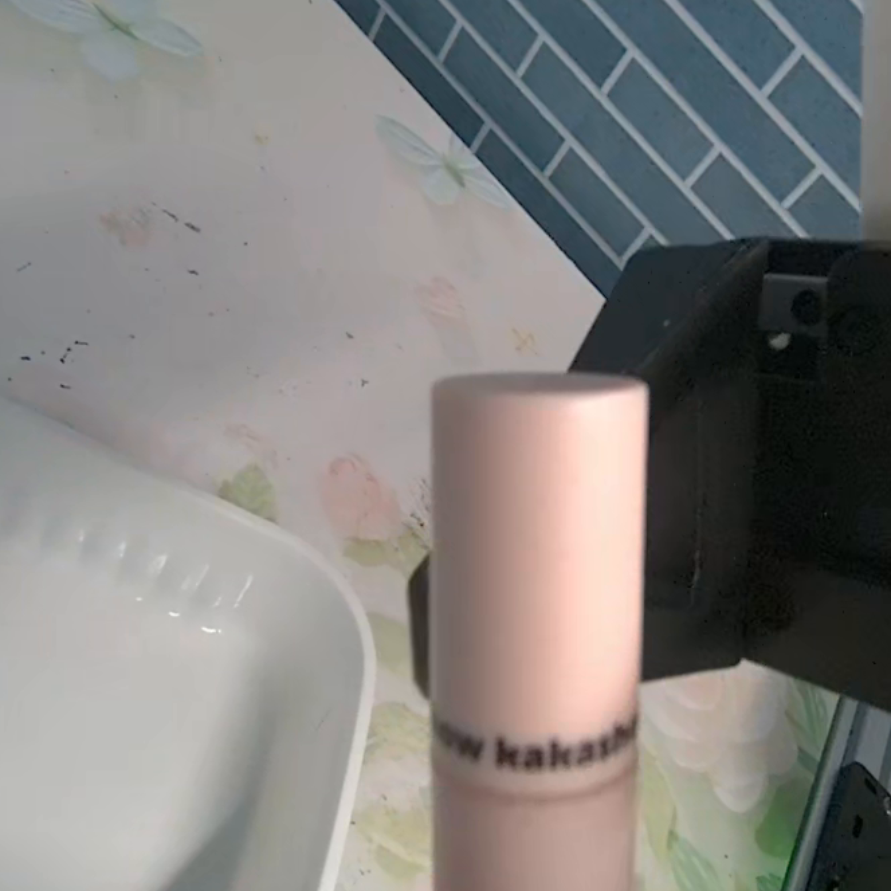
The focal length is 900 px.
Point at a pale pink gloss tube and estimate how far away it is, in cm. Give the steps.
Location: (536, 436)
Endpoints: (432, 782), (636, 786)
Apparent size = √((636 − 432)² + (786 − 782)²) = 204 px
Real size ≈ 1.7 cm
Distance = focal length × real size ÷ apparent size = 900 × 1.7 ÷ 204 = 7.5 cm
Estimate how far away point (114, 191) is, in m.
0.48
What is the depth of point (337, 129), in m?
0.63
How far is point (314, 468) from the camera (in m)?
0.47
